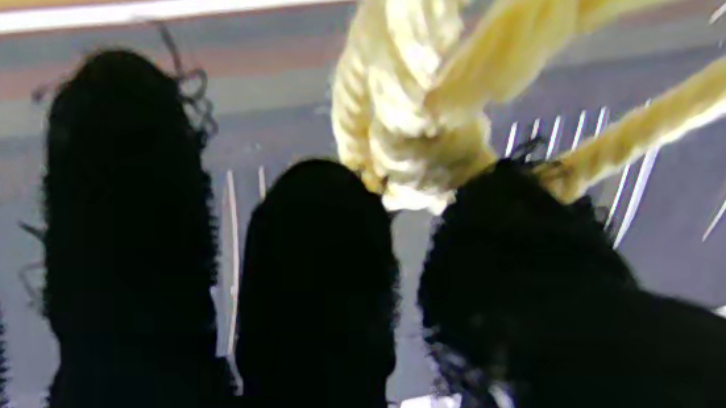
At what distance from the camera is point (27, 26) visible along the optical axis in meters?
0.195

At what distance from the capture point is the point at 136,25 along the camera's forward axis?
209 mm

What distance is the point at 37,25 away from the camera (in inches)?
7.73

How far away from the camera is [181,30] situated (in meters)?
0.215
